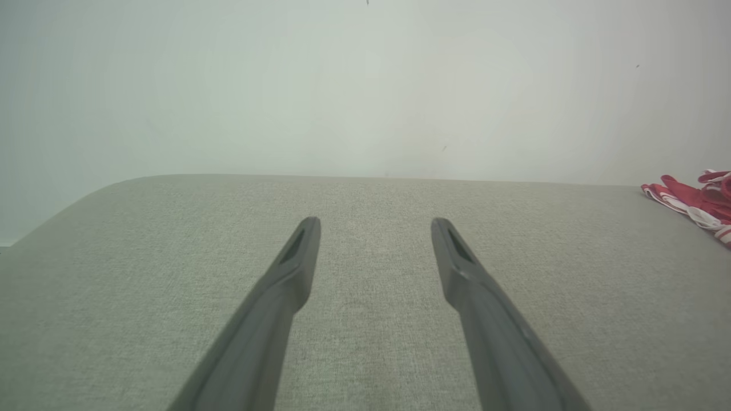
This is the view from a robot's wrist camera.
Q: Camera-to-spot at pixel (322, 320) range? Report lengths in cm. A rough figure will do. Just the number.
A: 20
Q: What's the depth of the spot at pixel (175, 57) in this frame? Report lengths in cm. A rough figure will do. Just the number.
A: 48
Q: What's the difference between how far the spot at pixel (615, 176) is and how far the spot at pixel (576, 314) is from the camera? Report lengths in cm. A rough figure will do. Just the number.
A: 46
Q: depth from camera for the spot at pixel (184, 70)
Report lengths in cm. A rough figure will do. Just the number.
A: 49
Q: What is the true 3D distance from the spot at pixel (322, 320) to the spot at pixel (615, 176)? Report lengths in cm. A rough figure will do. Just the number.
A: 84
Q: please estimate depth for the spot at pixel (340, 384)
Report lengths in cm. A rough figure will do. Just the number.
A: 17
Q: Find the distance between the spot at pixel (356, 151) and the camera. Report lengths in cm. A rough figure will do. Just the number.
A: 59
